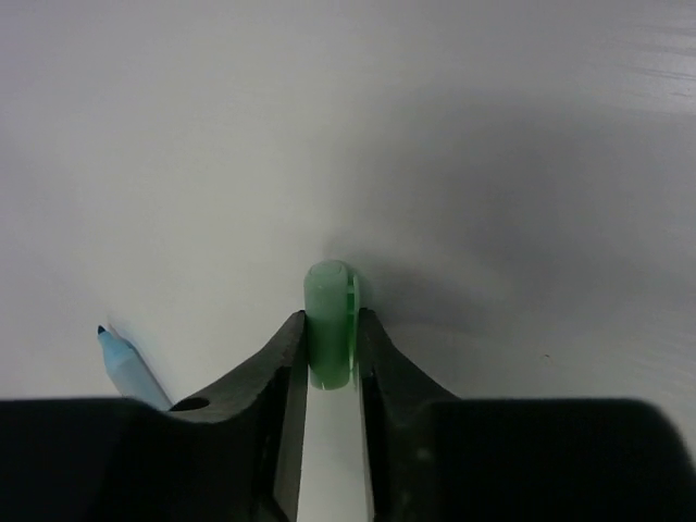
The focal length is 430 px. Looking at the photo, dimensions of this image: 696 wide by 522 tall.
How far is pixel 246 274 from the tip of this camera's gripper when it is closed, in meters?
0.056

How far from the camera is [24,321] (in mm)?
351

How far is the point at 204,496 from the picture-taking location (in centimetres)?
5.4

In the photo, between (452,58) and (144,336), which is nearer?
(452,58)

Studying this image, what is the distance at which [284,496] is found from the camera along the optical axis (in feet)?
0.334

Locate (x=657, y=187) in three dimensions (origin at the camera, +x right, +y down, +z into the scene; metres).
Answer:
(0.071, -0.018, 0.098)

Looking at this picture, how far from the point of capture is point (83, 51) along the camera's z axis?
21.9 centimetres

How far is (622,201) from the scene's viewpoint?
10.3 cm

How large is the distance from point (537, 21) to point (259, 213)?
0.114 meters

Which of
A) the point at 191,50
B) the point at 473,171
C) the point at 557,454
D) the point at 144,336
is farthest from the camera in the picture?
the point at 144,336

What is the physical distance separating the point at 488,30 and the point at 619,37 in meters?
0.030

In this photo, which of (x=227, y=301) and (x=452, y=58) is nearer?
(x=452, y=58)

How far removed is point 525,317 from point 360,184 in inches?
2.60

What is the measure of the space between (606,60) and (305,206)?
10.0cm

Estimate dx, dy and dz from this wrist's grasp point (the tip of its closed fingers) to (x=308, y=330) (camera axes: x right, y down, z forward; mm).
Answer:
(-9, 3, -5)

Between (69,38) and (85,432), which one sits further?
(69,38)

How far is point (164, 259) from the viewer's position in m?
0.218

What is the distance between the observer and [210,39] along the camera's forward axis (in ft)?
0.548

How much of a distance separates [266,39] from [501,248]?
10.9 cm

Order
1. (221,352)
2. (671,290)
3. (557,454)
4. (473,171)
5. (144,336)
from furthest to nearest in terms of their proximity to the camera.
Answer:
(144,336), (221,352), (473,171), (671,290), (557,454)

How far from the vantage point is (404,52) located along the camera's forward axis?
0.125m

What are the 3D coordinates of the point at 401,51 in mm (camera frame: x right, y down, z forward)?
(15, -62, 125)

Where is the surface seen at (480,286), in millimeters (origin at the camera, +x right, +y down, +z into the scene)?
(39, 7, 128)

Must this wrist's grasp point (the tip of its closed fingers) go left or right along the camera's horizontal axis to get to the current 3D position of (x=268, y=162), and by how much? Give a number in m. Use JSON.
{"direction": "left", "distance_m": 0.026}

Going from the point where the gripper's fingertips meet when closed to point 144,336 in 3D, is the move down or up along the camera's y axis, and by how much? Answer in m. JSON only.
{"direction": "down", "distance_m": 0.023}

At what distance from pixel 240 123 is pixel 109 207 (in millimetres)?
118

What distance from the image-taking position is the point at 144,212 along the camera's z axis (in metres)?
0.219
